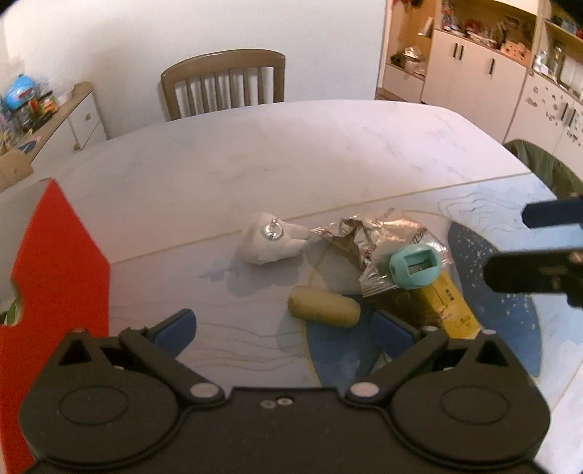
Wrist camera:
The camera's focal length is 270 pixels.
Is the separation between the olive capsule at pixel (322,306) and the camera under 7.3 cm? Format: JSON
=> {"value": false}
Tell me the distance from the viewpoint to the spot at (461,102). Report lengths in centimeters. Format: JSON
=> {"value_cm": 161.4}
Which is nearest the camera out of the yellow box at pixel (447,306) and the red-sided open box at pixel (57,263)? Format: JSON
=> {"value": "red-sided open box"}
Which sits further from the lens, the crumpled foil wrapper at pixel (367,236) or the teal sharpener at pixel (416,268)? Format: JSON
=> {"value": "crumpled foil wrapper"}
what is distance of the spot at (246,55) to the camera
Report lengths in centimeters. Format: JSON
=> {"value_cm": 75.0}
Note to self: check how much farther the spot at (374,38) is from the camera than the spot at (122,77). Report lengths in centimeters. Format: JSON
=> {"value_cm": 18.0}
